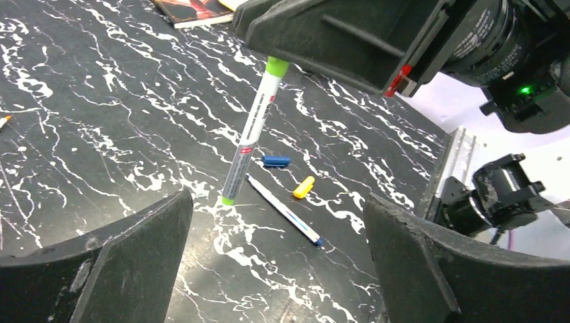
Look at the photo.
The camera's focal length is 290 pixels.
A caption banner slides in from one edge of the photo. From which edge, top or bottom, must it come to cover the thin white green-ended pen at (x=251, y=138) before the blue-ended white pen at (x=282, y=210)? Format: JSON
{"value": "top"}
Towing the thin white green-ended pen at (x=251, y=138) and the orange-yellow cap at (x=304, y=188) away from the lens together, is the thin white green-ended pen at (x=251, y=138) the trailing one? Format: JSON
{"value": "yes"}
